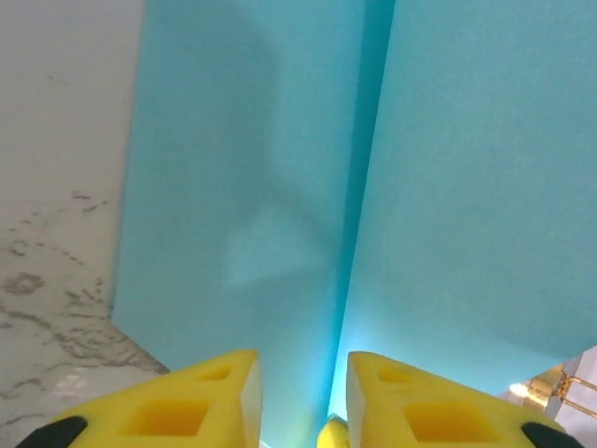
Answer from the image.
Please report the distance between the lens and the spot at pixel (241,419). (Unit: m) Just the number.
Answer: 0.069
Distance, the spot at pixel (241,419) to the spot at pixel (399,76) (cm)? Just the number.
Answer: 8.4
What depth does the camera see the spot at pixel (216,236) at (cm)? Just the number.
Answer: 9.8
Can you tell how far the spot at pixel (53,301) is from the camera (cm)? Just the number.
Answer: 8.0
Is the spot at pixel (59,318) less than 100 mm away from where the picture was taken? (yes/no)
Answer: Yes.
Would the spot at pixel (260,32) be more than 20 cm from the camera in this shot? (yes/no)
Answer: No.
